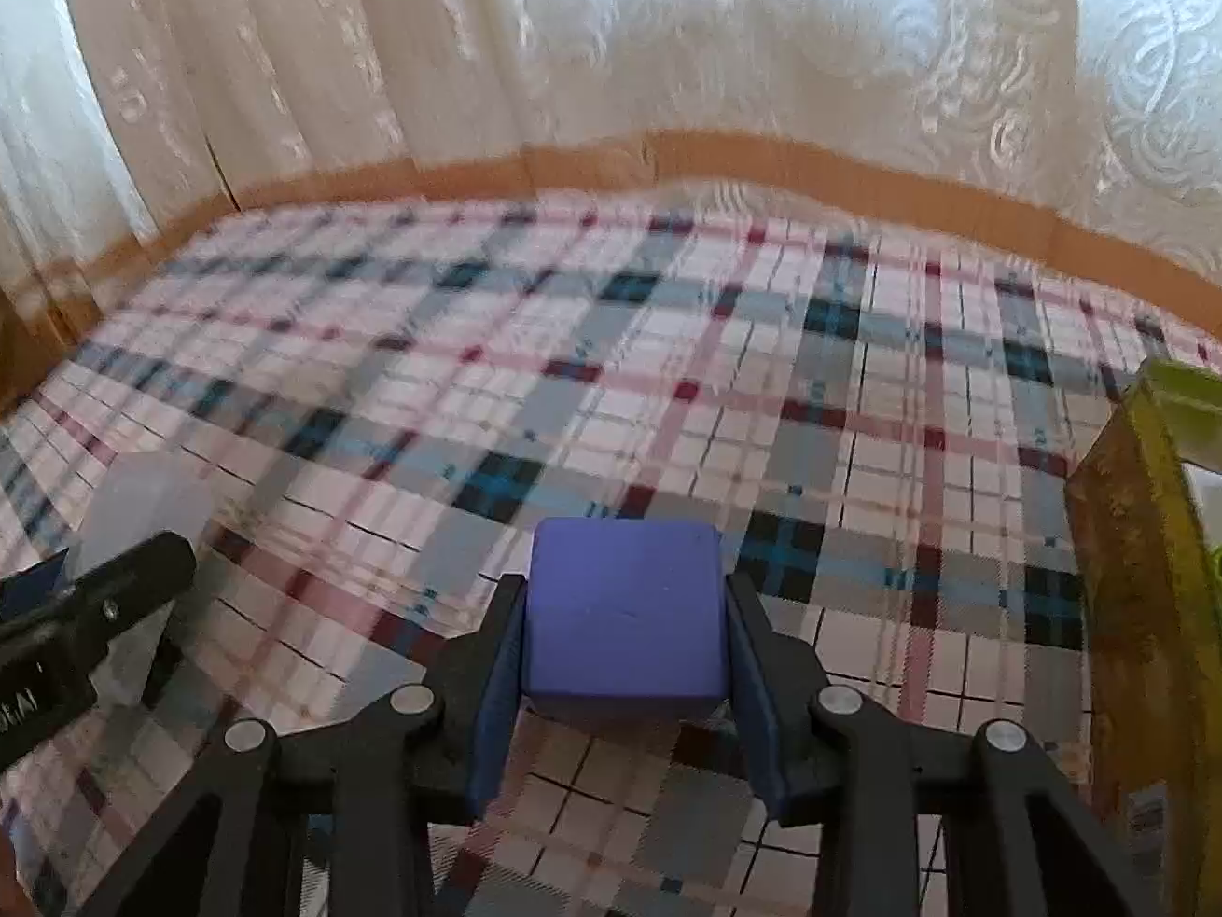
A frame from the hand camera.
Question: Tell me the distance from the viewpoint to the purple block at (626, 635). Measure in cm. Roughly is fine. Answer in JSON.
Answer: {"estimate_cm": 10}

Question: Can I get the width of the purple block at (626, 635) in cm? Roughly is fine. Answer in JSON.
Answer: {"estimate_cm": 4}

